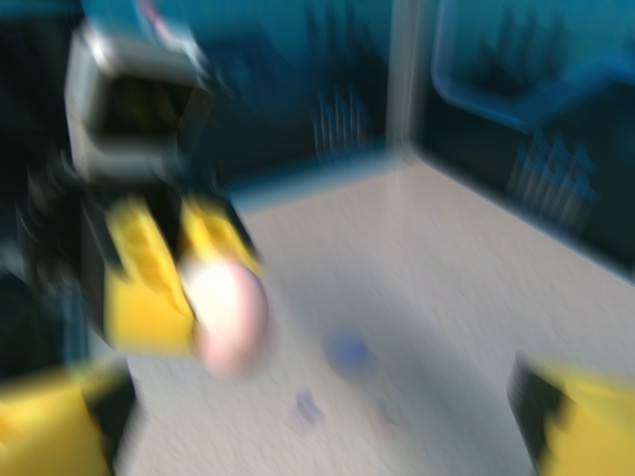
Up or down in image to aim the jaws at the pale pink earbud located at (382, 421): Down.
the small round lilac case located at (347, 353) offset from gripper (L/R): Right 0.031 meters.
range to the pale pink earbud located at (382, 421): 0.399 meters.
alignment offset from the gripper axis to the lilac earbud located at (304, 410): Left 0.017 meters, then down 0.272 meters.
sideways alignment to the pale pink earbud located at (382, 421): Right 0.063 meters.
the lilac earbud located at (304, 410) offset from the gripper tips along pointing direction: 0.222 meters.
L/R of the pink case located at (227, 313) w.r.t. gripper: Left.
